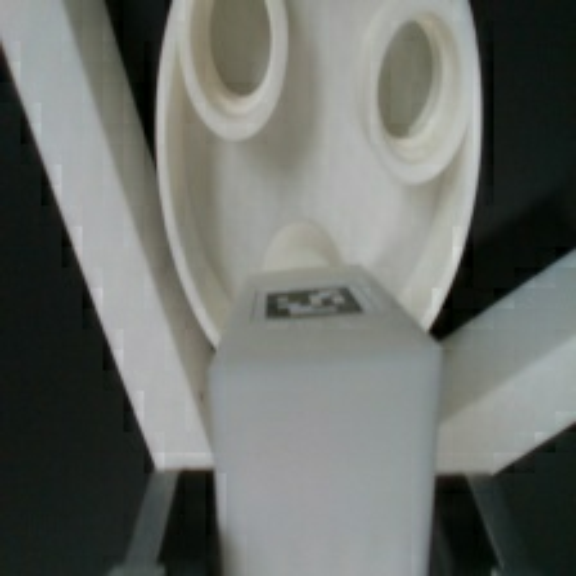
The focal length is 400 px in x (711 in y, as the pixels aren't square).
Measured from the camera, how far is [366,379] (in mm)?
68

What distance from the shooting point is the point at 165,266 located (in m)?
0.149

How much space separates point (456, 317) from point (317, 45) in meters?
0.086

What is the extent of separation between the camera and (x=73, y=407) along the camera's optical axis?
0.588 feet

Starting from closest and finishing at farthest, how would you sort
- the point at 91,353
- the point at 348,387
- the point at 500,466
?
1. the point at 348,387
2. the point at 500,466
3. the point at 91,353

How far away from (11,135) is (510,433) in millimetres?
198

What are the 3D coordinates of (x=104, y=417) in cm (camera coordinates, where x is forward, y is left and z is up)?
(18.0, 8.3, -3.3)

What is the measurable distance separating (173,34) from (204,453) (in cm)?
8.4

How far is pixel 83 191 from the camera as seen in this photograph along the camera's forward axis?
5.16 inches

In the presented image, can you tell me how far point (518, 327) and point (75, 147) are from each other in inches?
6.34

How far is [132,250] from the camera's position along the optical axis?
136 mm

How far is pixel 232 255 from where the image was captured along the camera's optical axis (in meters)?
0.160

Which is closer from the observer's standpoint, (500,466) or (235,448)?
(235,448)

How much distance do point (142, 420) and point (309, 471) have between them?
0.099m

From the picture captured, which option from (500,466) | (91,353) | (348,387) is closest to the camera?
(348,387)

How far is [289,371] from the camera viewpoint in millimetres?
67

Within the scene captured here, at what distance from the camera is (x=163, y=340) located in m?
0.143

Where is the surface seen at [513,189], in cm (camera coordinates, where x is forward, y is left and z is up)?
(16.1, -8.7, 2.1)

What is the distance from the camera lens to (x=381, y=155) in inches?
5.21

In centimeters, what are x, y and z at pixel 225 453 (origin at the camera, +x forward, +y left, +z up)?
(6.9, 1.1, -1.6)

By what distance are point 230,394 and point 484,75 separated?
13.0cm

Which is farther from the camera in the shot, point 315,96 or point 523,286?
point 523,286

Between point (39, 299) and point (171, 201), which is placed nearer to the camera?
point (171, 201)
